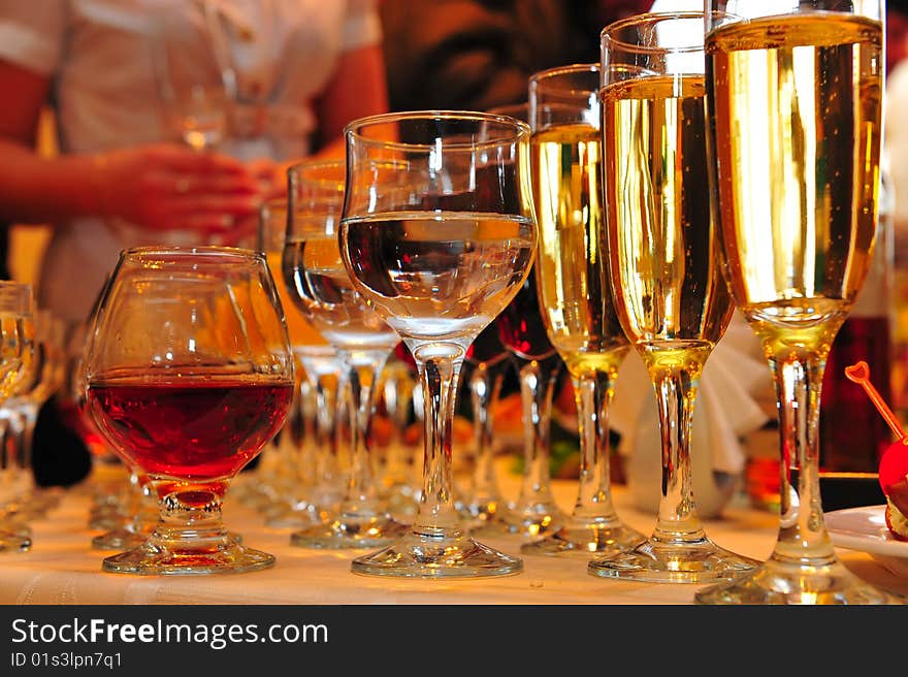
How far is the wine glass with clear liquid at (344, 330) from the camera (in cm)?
103.4
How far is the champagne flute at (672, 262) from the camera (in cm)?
90.1
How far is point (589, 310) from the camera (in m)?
0.98
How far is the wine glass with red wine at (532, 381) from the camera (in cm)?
105.7
